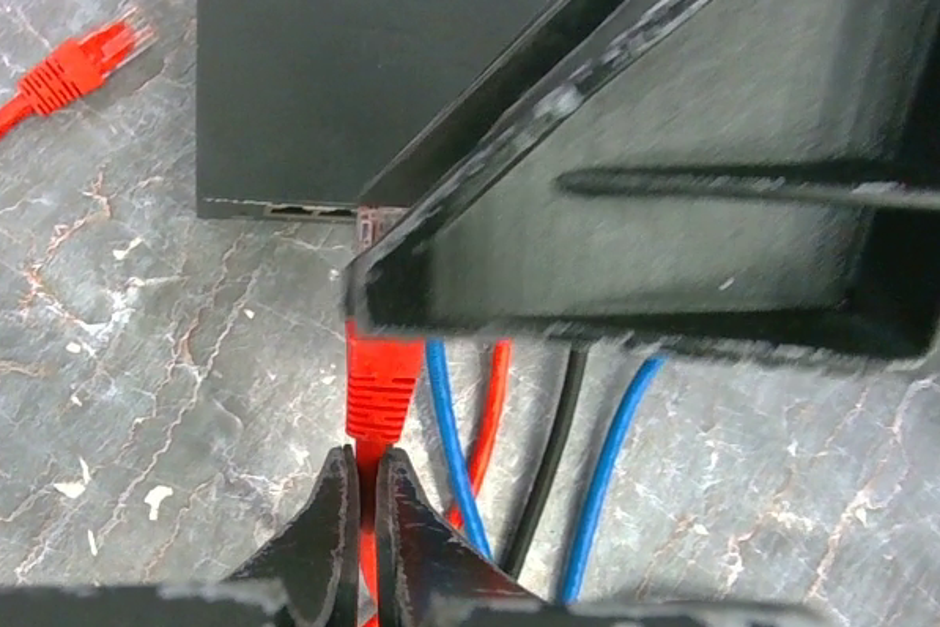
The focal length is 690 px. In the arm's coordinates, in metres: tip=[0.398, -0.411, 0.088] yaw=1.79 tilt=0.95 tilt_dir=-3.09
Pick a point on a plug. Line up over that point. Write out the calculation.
Plug: at (383, 383)
Spot straight below the gripper: (320, 448)
Offset right in the image: about -0.005 m, after correcting for the viewing angle (in raw pixels, the point is right of the landing spot)
Offset up in the image: about 0.016 m
Image right, in the arm's axes = (cos(yaw), sin(yaw)) = (cos(1.79), sin(1.79)) = (-0.217, 0.976)
Image up, in the arm's axes = (-sin(yaw), cos(yaw)) = (-0.976, -0.217)
Move = offset right * image right + offset up * image up = -0.005 * (-0.217, 0.976) + 0.016 * (-0.976, -0.217) = (-0.015, -0.008) m
New position = tip + move = (0.398, -0.411) + (-0.015, -0.008) = (0.383, -0.419) m
Distance to move = sqrt((-0.015)^2 + (-0.008)^2) = 0.017 m
Already lined up (within 0.02 m)? 0.017 < 0.02, so yes
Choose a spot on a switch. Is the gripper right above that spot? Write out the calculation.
Switch: at (317, 111)
Spot straight below the gripper: (320, 448)
Offset right in the image: about -0.006 m
Offset up in the image: about 0.099 m
Image right, in the arm's axes = (cos(yaw), sin(yaw)) = (cos(1.79), sin(1.79)) = (-0.217, 0.976)
Image up, in the arm's axes = (-sin(yaw), cos(yaw)) = (-0.976, -0.217)
Move = offset right * image right + offset up * image up = -0.006 * (-0.217, 0.976) + 0.099 * (-0.976, -0.217) = (-0.095, -0.027) m
New position = tip + move = (0.398, -0.411) + (-0.095, -0.027) = (0.303, -0.438) m
Distance to move = sqrt((-0.095)^2 + (-0.027)^2) = 0.099 m
Lined up (within 0.02 m)? 0.099 >= 0.02, so no
